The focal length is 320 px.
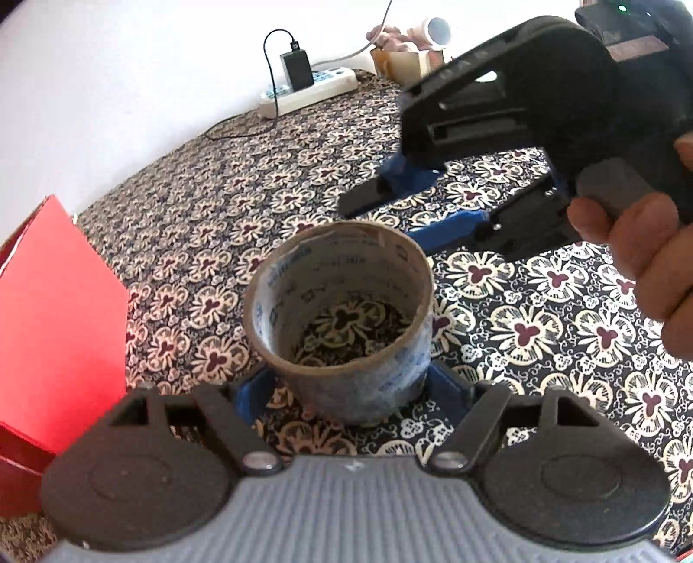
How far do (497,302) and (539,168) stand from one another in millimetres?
167

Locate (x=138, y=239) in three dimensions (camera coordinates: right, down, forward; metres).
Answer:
(-0.261, -0.058, 0.316)

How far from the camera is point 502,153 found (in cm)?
27.7

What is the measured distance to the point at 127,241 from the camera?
32.2cm

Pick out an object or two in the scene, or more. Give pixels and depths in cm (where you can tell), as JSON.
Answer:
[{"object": "black charger", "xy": [297, 69], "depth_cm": 40.5}, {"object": "white power strip", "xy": [310, 90], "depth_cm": 44.0}, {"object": "cardboard tape roll", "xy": [341, 320], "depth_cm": 19.0}, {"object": "red box", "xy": [52, 320]}]

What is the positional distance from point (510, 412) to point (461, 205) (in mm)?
189

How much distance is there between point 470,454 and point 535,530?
26mm

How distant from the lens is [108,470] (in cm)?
4.5

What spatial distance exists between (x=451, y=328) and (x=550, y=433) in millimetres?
112

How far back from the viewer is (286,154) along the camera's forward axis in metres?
0.356

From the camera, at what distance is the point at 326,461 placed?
61 millimetres

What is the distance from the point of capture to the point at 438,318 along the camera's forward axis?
7.07 inches

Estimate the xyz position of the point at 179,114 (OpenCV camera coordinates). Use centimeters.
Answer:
(-33.8, -33.1, 47.7)

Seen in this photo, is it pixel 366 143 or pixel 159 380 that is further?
pixel 366 143

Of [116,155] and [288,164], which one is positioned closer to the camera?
[288,164]

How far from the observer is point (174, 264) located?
0.872 feet

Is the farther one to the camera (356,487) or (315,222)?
(315,222)

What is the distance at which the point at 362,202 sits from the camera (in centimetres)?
13.7
